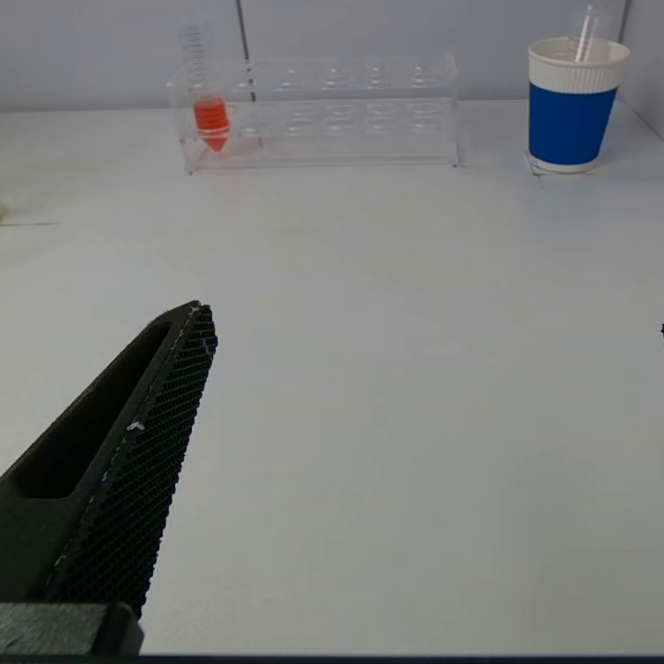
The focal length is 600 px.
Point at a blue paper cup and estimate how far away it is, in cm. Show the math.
Position in the image: (571, 86)
Endpoints: (578, 172), (579, 62)
Span in pixels = √((579 - 578)² + (172 - 62)²) = 110 px
Physical span ≈ 8.8 cm
Depth = focal length × physical span / span in pixels = 600 × 8.8 / 110 = 48.0 cm
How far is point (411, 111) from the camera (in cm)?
57.8
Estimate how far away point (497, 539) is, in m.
0.240
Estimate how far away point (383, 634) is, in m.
0.211
